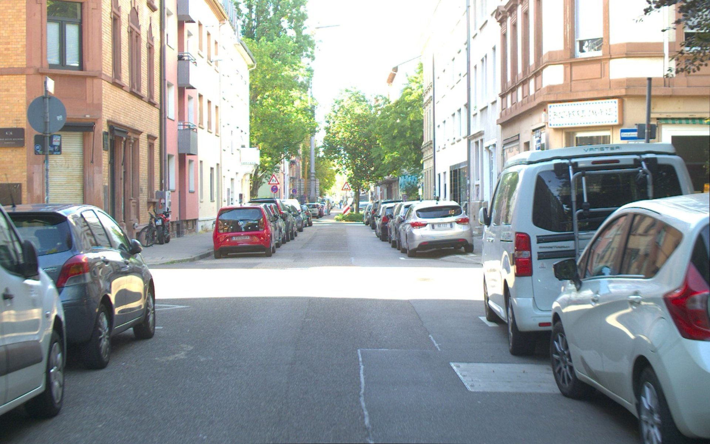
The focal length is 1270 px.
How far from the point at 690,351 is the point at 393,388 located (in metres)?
3.77

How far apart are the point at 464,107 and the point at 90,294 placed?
52218 millimetres

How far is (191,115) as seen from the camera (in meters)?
52.4

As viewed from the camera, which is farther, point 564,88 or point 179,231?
point 179,231

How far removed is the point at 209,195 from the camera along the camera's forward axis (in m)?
56.4

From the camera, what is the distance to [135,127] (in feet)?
120

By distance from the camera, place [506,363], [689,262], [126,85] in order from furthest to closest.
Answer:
[126,85] → [506,363] → [689,262]

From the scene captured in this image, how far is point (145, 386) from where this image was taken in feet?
33.7

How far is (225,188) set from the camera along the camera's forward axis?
64.1 metres

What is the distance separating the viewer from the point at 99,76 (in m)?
33.7

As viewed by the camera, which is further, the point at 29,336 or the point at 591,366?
the point at 591,366

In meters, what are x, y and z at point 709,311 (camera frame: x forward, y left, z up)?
(6.67, -1.88, -0.49)

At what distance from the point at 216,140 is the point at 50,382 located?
52117 millimetres

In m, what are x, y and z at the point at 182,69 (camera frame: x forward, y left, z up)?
(48.33, 6.48, 5.59)

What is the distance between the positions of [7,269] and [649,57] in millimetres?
25642

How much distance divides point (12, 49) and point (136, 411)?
83.3 feet

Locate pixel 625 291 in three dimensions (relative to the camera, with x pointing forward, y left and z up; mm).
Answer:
(7943, -1711, -463)

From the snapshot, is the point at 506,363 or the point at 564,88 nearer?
the point at 506,363

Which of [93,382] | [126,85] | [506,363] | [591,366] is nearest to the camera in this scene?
[591,366]

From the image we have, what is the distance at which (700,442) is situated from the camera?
21.7 ft

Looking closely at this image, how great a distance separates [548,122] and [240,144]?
39387 millimetres

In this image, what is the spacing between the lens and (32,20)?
32.7 metres

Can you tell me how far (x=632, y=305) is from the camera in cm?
747
